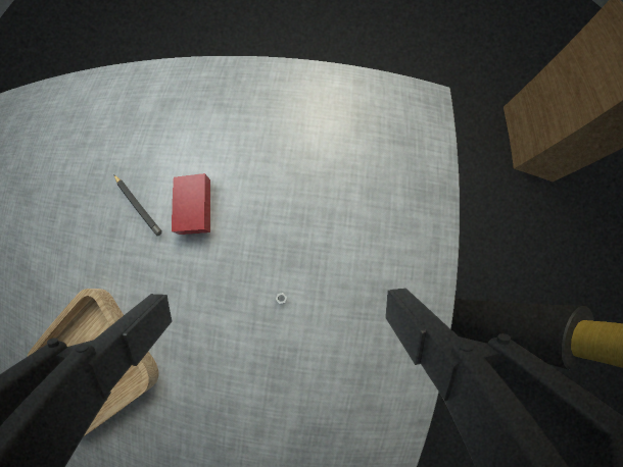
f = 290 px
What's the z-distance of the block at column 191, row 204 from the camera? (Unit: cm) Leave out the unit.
26.4
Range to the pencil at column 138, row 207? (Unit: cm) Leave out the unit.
27.2
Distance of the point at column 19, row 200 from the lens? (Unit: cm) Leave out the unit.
27.2
